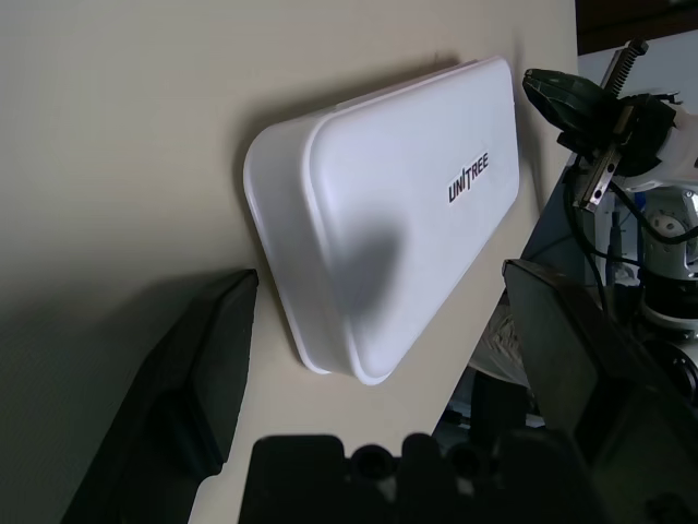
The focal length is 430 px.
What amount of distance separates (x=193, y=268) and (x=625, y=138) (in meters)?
0.39

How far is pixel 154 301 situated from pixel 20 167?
42mm

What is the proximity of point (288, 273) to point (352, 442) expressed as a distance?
97 mm

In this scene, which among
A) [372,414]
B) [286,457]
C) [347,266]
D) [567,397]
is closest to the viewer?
[286,457]

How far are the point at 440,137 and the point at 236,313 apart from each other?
0.361 ft

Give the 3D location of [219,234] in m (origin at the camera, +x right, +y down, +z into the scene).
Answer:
(-0.039, -0.009, 0.127)

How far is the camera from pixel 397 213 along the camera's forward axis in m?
0.15

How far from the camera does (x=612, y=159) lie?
0.38 metres

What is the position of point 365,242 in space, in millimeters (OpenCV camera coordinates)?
(4, -7, 134)

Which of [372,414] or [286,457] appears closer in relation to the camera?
[286,457]

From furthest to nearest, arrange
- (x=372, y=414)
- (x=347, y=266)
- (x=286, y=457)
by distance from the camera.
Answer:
(x=372, y=414)
(x=347, y=266)
(x=286, y=457)

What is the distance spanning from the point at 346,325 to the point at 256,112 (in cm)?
7.2

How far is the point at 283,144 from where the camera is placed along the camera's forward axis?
4.61 inches

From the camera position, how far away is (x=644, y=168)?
14.77 inches

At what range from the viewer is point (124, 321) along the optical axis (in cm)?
10.5

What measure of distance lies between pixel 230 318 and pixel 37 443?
0.158 feet

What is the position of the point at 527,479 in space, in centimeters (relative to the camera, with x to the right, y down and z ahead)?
(2.4, 2.9, 5.8)

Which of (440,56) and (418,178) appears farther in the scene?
(440,56)

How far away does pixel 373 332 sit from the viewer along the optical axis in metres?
0.14

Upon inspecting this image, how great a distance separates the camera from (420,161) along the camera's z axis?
0.16 m

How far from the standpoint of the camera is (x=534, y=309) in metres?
0.11

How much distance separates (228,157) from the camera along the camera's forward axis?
0.13 m

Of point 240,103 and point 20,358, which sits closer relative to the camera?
point 20,358
